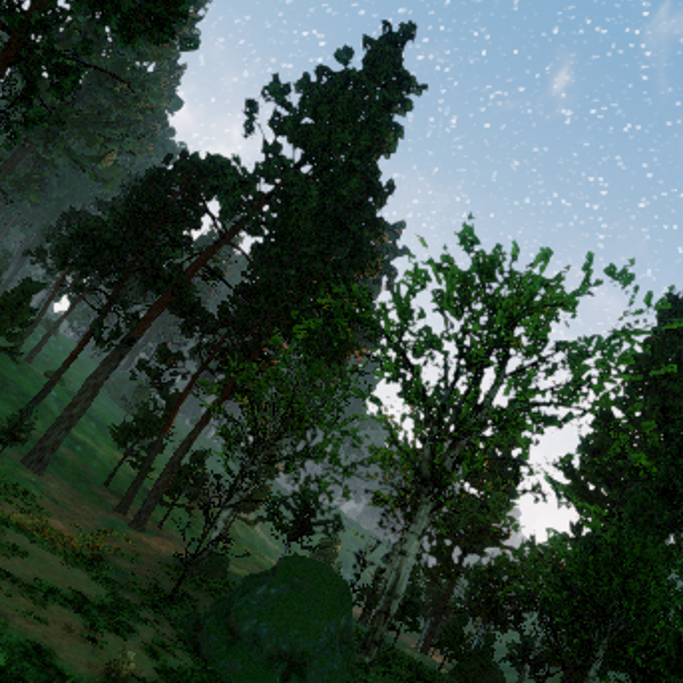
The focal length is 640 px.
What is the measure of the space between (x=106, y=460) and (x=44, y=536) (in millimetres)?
26921

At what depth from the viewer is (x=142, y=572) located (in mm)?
31580

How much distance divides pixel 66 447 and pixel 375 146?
34.0 m

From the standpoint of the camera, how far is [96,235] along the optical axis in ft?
143

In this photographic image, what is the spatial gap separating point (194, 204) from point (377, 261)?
13.0m

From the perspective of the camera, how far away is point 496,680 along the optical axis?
39.6 metres

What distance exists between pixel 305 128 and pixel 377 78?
8.35 m

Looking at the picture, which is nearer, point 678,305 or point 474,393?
point 474,393

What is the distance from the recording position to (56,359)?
79244 millimetres

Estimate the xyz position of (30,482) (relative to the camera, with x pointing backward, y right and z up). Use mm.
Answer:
(-37639, -17701, -8208)

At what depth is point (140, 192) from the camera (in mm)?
47112

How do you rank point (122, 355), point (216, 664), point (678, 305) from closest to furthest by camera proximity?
1. point (216, 664)
2. point (122, 355)
3. point (678, 305)

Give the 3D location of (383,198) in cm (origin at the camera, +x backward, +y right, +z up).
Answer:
(-4718, 324, 1047)

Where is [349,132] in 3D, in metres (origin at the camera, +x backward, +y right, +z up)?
(-49.55, 0.79, 15.95)

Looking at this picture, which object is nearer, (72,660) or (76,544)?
(72,660)

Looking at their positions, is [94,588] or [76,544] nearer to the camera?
[94,588]

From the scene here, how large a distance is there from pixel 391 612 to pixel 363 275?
2527 centimetres

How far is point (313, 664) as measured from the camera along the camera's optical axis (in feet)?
76.7

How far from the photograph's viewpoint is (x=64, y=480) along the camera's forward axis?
44.3 meters

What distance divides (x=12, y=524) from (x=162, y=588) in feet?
25.9

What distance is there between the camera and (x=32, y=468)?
133 feet

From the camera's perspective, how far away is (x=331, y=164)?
152 ft

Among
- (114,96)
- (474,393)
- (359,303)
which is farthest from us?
(114,96)
